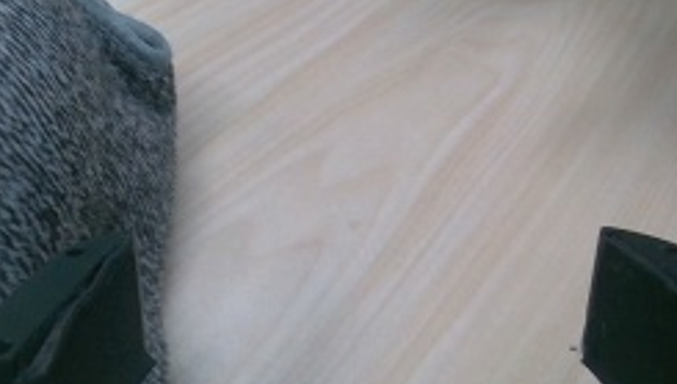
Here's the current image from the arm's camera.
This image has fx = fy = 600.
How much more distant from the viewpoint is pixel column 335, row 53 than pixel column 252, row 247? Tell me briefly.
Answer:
About 2.2 inches further away.
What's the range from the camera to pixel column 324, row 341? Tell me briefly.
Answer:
Maybe 6.9 inches.
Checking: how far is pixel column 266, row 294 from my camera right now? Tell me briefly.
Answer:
7.0 inches.
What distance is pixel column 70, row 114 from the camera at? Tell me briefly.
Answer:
5.6 inches, roughly.
